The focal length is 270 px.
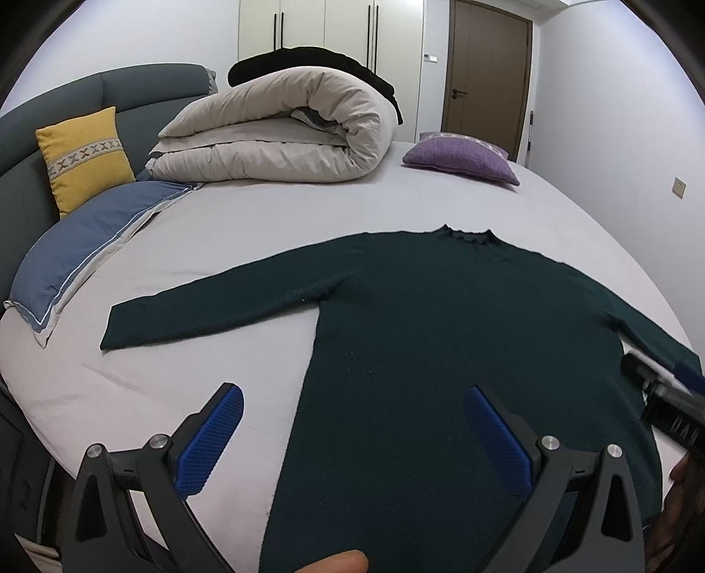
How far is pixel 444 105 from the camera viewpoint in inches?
89.83

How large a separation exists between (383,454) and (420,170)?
0.910 m

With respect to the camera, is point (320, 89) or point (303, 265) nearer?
point (303, 265)

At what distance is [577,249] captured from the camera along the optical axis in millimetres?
499

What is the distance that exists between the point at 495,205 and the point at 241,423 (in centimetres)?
77.3

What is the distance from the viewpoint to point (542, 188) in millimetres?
867

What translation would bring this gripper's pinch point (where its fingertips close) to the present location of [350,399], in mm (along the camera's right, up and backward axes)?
(-2, -56, -116)

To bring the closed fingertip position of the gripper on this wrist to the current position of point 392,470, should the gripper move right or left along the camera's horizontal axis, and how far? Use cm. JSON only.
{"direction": "right", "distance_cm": 3.3}

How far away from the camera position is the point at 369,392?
252mm

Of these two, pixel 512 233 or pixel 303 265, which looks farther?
pixel 512 233

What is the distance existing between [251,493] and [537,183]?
1390mm

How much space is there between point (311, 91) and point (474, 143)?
624 mm

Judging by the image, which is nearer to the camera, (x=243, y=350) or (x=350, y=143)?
(x=243, y=350)

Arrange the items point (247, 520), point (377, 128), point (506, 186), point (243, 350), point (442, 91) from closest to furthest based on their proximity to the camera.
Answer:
1. point (247, 520)
2. point (243, 350)
3. point (377, 128)
4. point (506, 186)
5. point (442, 91)

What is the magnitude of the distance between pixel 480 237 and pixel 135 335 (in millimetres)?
623

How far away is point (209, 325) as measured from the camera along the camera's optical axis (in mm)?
311

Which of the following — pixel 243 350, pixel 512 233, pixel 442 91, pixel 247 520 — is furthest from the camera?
pixel 442 91

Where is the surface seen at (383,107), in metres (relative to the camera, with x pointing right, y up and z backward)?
(0.090, 0.594, -0.655)

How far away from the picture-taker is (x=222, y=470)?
18.8cm

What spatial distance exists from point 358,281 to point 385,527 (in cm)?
29.6

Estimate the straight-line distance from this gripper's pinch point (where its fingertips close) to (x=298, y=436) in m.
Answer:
0.131

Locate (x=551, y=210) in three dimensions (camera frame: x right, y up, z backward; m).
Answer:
(0.661, 0.310, -0.679)

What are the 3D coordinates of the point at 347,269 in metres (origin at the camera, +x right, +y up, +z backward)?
(-0.008, 0.050, -0.391)

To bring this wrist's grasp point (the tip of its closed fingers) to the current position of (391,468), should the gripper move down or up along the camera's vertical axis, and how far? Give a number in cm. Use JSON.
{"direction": "down", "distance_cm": 10.3}

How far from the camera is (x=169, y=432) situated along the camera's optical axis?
206 millimetres

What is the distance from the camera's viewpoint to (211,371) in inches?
10.54

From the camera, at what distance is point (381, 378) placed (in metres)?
0.263
